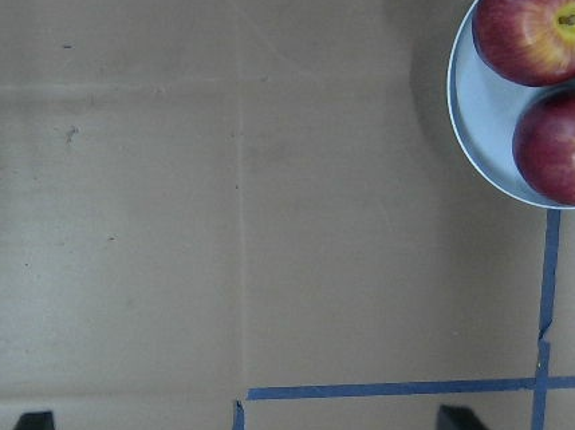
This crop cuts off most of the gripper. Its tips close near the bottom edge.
Q: If the gripper were to line up with the apple seen at [546, 18], would it shift left or right?
A: Right
Q: What's the spacing between the jaw tips and the plate seen at [485, 105]?
A: 14.1 inches
Q: How much do I need to move up or down, in my own frame, to center the gripper on the apple seen at [546, 18]?
A: Up 5.5 inches
Q: how far forward must the claw go to be level with the apple seen at [546, 18]
A: 8.7 inches
